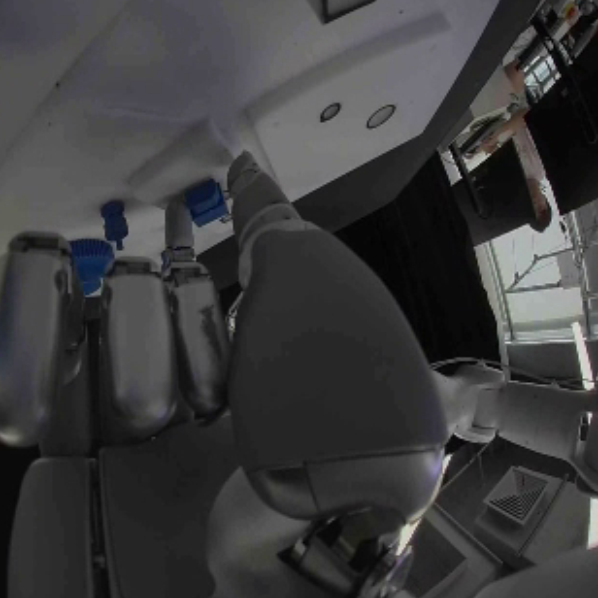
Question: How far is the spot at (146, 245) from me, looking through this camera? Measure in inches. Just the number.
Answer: 7.3

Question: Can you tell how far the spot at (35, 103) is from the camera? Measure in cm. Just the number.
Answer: 3.3

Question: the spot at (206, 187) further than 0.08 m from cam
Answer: yes

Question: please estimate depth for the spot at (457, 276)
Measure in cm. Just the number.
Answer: 138.1

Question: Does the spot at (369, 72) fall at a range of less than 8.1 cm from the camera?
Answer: no

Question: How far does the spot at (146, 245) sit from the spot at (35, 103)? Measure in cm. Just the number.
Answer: 16.4

